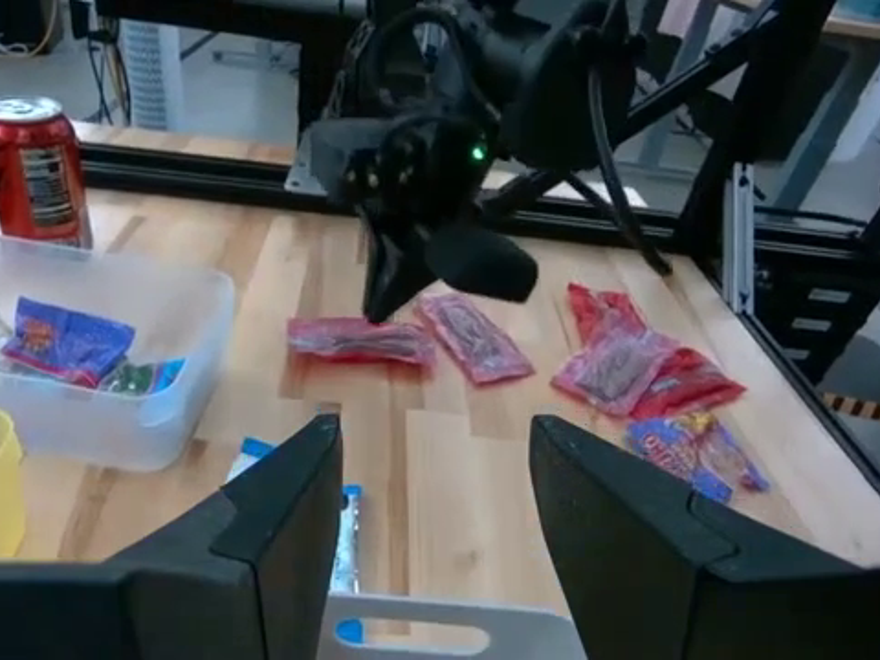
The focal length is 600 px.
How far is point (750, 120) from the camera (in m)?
0.559
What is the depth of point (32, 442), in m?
0.324
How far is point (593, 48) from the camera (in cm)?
26.1
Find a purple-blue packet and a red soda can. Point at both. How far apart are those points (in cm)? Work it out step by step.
Purple-blue packet: at (72, 345), depth: about 37.6 cm
Red soda can: at (26, 138), depth: about 42.2 cm
Offset in the image plane: about 15.9 cm
Depth offset = 42.2 - 37.6 = 4.6 cm
Straight-line distance = sqrt(offset in the image plane^2 + depth offset^2) = sqrt(15.9^2 + 4.6^2) = 16.6 cm
